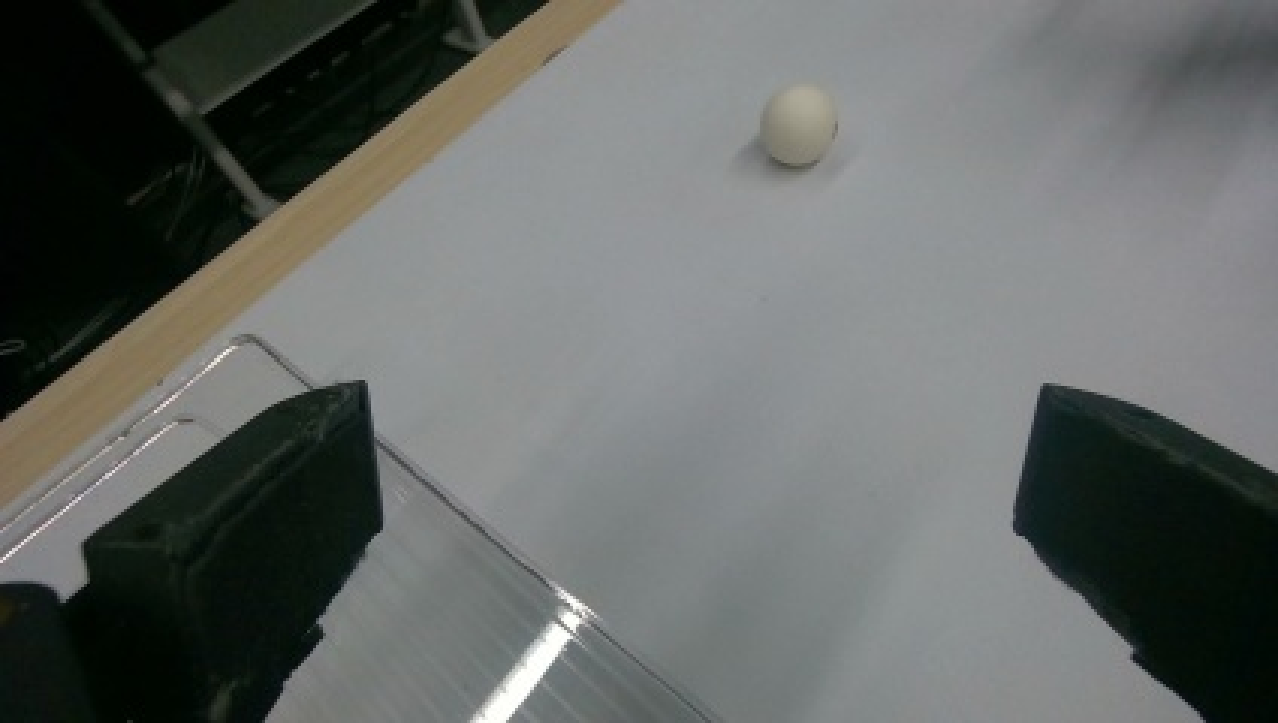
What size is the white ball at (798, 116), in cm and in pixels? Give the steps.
Real size: about 3.9 cm
Edges: (798, 85), (798, 164)
Apparent size = 164 - 85 = 79 px
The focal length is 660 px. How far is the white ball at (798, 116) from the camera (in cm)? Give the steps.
Distance from the camera = focal length * real size / apparent size = 660 * 3.9 / 79 = 32.6 cm
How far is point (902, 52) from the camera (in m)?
0.401
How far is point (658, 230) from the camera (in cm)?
35.1
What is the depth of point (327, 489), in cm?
7.3
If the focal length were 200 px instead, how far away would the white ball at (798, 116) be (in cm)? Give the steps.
Distance from the camera = focal length * real size / apparent size = 200 * 3.9 / 79 = 9.9 cm
